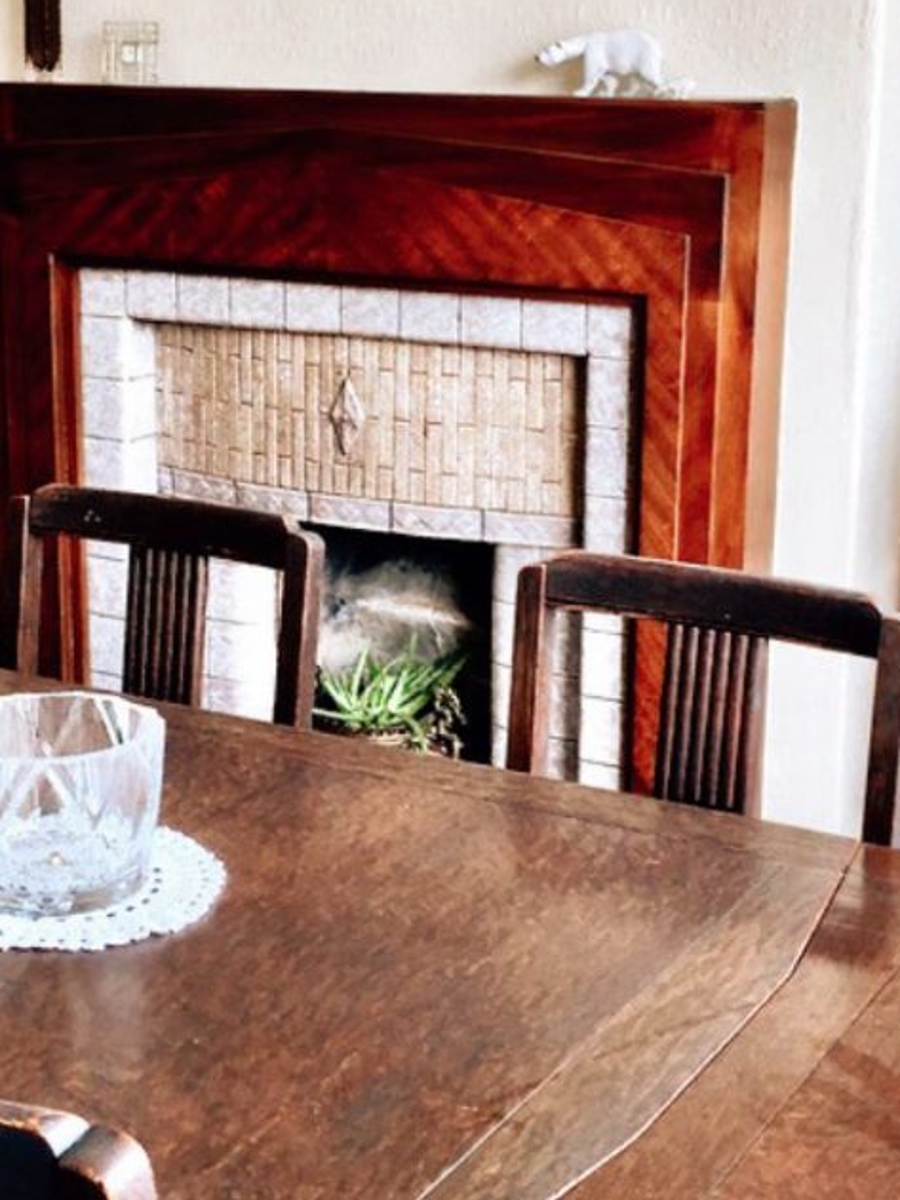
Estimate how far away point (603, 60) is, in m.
3.207
